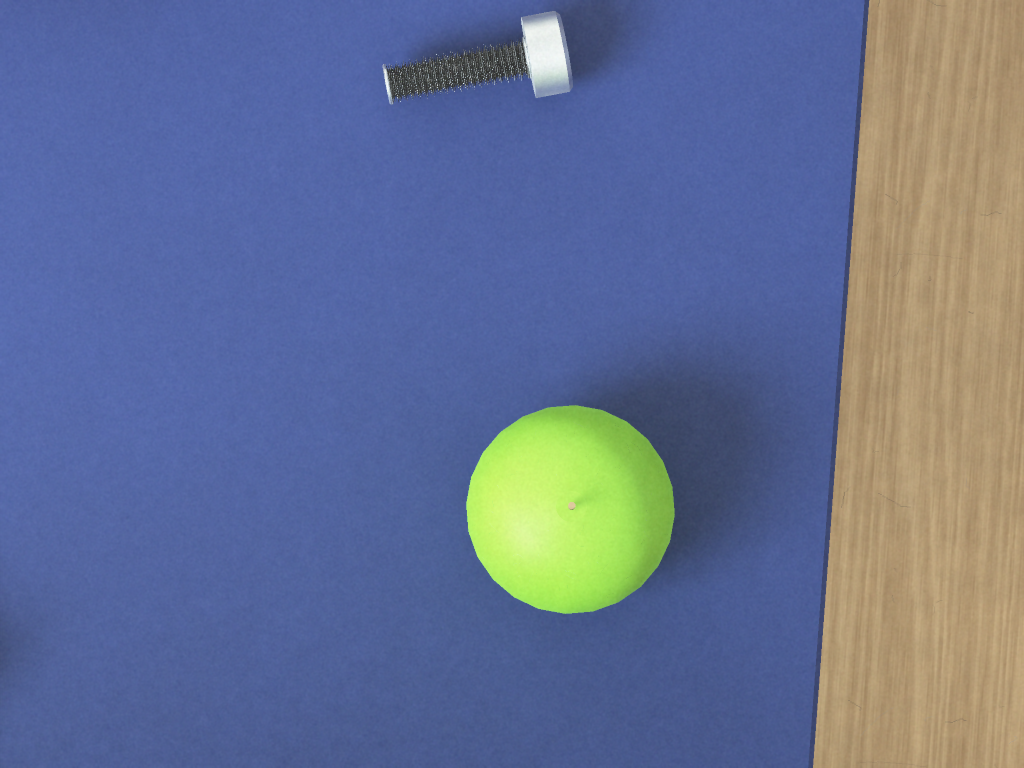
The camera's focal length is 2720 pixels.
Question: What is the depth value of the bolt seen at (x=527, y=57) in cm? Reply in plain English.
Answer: Maybe 100.1 cm.

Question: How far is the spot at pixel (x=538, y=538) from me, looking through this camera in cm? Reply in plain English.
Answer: 94.4 cm.

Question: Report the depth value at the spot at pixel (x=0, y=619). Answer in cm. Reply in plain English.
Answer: Roughly 101.0 cm from the viewpoint.

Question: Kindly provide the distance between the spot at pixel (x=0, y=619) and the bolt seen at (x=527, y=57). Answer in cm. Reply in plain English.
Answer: Estimated: 28.6 cm.

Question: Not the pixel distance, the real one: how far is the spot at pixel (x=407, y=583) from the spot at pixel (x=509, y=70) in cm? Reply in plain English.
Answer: Estimated: 19.4 cm.

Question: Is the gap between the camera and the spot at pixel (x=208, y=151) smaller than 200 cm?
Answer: Yep

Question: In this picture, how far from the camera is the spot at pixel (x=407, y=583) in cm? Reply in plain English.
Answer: I'd say 100.9 cm.

